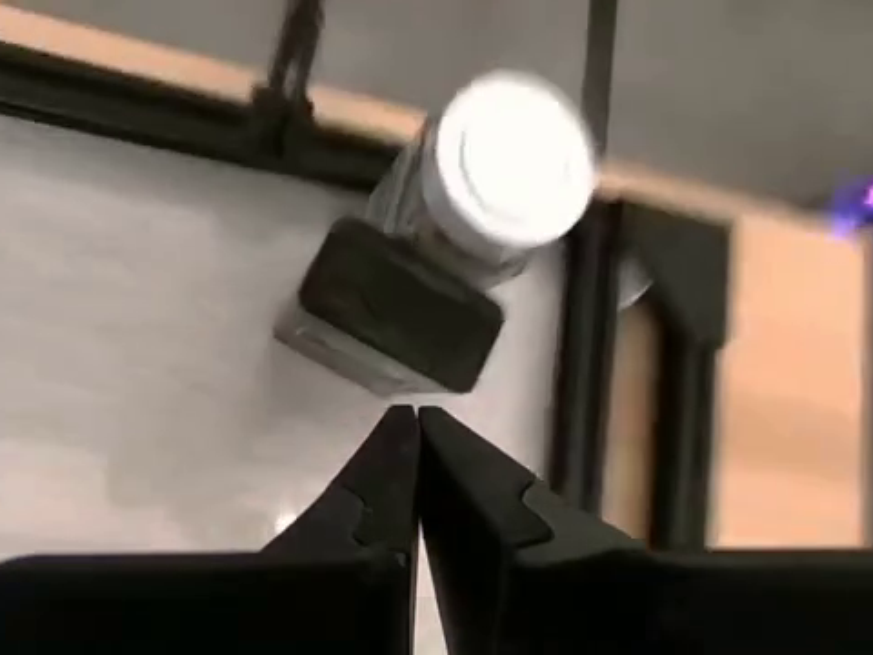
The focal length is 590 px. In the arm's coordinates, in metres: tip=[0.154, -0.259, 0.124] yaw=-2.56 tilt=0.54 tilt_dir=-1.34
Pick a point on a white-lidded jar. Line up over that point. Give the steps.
White-lidded jar: at (510, 155)
Spot straight below the gripper: (319, 421)
Offset right in the picture: about 0.036 m
Offset up in the picture: about 0.072 m
Picture right, in the arm's axes = (cos(yaw), sin(yaw)) = (cos(-2.56), sin(-2.56)) = (-0.836, -0.549)
Picture up, in the arm's axes = (-sin(yaw), cos(yaw)) = (0.549, -0.836)
Move = offset right * picture right + offset up * picture up = 0.036 * (-0.836, -0.549) + 0.072 * (0.549, -0.836) = (0.009, -0.080) m
Target = tip + move = (0.154, -0.259) + (0.009, -0.080) = (0.163, -0.339) m
Length of the move = sqrt(0.009^2 + (-0.080)^2) = 0.081 m
Lined up before the move (within 0.02 m)? 0.081 >= 0.02, so no
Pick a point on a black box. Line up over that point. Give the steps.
Black box: at (390, 312)
Spot straight below the gripper: (319, 421)
Offset right in the picture: about 0.011 m
Offset up in the picture: about 0.033 m
Picture right, in the arm's axes = (cos(yaw), sin(yaw)) = (cos(-2.56), sin(-2.56)) = (-0.836, -0.549)
Picture up, in the arm's axes = (-sin(yaw), cos(yaw)) = (0.549, -0.836)
Move = offset right * picture right + offset up * picture up = 0.011 * (-0.836, -0.549) + 0.033 * (0.549, -0.836) = (0.009, -0.034) m
Target = tip + move = (0.154, -0.259) + (0.009, -0.034) = (0.163, -0.293) m
Length of the move = sqrt(0.009^2 + (-0.034)^2) = 0.035 m
Lined up before the move (within 0.02 m)? 0.035 >= 0.02, so no
